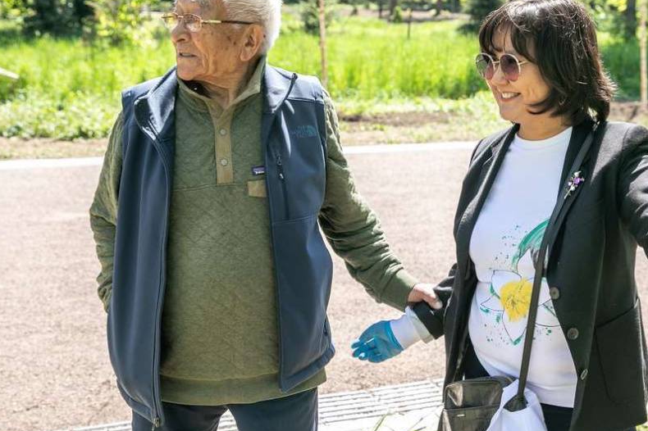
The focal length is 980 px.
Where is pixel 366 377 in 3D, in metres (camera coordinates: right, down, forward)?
(0.21, 0.80, 4.85)

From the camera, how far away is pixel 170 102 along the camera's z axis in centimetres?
241

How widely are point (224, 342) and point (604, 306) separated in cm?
89

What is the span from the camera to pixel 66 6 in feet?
93.0

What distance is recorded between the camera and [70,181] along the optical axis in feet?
31.8

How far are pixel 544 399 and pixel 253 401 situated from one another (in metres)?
0.69

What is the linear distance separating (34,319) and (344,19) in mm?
29920

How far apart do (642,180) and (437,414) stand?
7.34ft

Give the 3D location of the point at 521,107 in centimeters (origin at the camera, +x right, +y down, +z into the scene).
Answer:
(47, -26, 230)

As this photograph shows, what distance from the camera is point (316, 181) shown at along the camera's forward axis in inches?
97.4

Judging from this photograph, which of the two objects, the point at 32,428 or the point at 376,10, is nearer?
the point at 32,428

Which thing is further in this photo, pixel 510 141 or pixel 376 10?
pixel 376 10

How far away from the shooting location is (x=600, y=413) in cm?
216

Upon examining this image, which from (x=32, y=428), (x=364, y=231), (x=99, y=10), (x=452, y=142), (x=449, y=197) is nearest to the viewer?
(x=364, y=231)

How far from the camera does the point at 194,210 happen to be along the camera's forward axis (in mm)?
2341

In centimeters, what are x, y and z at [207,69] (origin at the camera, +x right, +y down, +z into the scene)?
(-28, -35, 237)

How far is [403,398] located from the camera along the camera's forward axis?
14.7 feet

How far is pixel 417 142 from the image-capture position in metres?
12.1

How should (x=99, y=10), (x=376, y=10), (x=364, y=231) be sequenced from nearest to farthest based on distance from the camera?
(x=364, y=231)
(x=99, y=10)
(x=376, y=10)

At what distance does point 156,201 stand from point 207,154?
0.55 ft

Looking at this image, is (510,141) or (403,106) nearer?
(510,141)

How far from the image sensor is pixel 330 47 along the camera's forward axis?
17.8 m

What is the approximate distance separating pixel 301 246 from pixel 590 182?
2.29ft
